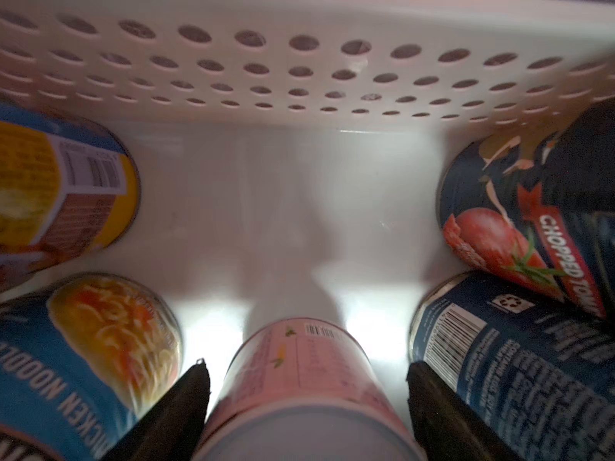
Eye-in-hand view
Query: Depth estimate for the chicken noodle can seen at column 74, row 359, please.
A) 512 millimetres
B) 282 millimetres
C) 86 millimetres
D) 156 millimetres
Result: C
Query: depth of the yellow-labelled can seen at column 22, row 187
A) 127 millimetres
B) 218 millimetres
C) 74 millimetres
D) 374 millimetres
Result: C
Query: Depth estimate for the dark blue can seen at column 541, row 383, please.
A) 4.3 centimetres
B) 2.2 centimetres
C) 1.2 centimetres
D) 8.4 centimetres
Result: D
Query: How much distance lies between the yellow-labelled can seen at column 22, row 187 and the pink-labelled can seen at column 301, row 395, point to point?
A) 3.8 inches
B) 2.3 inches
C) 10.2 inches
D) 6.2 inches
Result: A
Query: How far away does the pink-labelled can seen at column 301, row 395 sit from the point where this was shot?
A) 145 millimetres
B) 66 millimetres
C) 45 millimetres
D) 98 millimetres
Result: B
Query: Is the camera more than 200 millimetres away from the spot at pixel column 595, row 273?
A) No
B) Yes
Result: A
